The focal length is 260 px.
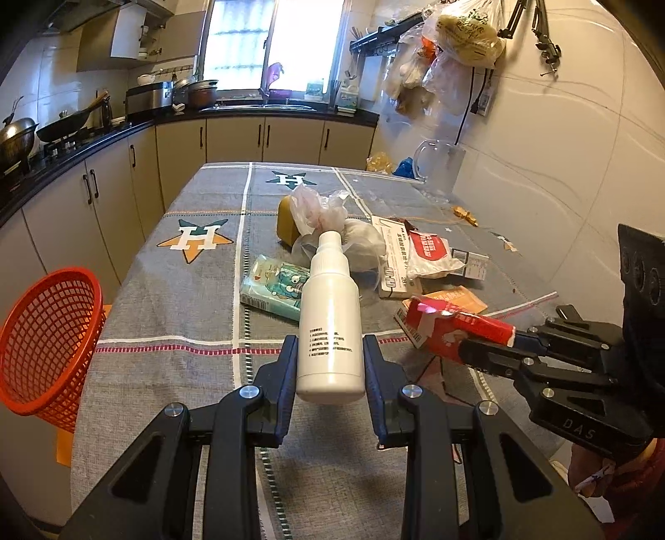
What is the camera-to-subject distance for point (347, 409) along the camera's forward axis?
0.170 meters

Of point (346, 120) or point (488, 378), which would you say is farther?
point (346, 120)

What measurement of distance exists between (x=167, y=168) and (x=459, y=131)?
5.420 ft

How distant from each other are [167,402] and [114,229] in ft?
3.957

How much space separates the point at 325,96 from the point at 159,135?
1299 millimetres

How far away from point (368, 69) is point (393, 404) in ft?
6.665

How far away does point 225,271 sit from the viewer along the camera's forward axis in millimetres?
262

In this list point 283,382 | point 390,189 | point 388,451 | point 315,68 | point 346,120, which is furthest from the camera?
point 315,68

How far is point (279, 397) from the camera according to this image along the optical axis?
0.079 m

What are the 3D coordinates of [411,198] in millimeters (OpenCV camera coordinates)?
(186, -179, 549)

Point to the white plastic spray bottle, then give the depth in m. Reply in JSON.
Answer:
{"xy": [331, 316], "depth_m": 0.109}

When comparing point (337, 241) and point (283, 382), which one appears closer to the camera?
point (283, 382)

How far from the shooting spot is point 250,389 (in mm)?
78

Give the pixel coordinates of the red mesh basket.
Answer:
[46, 345]

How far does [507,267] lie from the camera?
39.3 cm

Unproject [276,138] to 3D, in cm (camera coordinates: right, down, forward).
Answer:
(-33.6, -84.8, 138.5)

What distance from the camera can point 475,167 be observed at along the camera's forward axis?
0.712 m

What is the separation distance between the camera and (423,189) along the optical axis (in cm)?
61.3

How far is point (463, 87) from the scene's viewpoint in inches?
24.98
